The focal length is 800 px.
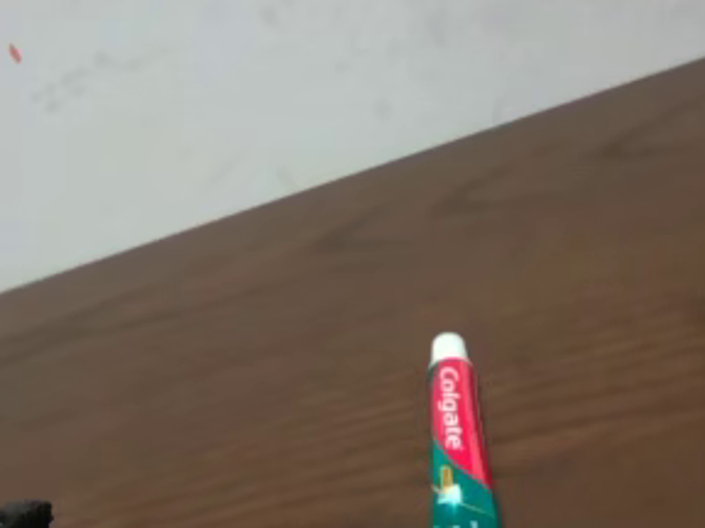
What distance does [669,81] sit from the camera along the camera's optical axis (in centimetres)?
57.9

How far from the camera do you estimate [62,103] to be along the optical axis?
591mm

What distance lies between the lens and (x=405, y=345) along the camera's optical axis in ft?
1.377

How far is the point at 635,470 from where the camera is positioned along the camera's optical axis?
0.989 ft

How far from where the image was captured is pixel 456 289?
0.448 m

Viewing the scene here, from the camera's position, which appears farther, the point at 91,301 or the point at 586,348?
the point at 91,301

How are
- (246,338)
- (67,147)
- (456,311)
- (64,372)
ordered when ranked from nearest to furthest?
(456,311) → (246,338) → (64,372) → (67,147)

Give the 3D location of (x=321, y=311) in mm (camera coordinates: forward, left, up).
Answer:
(476, 17, -28)

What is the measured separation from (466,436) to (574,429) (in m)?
0.048

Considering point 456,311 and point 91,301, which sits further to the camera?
point 91,301

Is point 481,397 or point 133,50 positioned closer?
point 481,397

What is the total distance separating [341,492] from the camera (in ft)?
1.138

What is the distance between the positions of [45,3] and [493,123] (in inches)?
13.01

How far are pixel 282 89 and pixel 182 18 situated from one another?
0.084 m

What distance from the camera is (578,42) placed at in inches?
23.00

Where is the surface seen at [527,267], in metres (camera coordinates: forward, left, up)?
(0.442, -0.099, -0.002)

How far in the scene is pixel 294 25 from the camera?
0.570 metres

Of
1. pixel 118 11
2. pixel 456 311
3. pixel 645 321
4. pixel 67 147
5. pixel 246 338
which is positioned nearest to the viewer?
pixel 645 321

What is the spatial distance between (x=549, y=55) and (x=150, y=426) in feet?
1.263

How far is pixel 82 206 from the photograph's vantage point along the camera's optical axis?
63.2cm

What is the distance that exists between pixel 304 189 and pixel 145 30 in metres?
0.164

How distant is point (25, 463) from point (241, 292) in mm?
161

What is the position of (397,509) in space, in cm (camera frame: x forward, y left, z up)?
(32.7, -1.9, -10.1)
